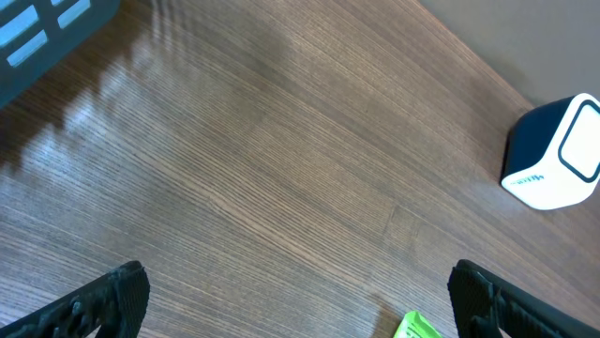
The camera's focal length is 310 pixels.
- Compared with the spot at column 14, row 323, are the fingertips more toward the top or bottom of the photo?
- The fingertips are nearer the top of the photo than the spot at column 14, row 323.
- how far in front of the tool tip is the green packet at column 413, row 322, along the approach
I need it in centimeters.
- The green packet at column 413, row 322: 11 cm.
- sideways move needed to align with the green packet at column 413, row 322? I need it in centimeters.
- It comes to 10 cm right.
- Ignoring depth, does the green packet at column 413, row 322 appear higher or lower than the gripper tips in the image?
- The green packet at column 413, row 322 is lower in the image.
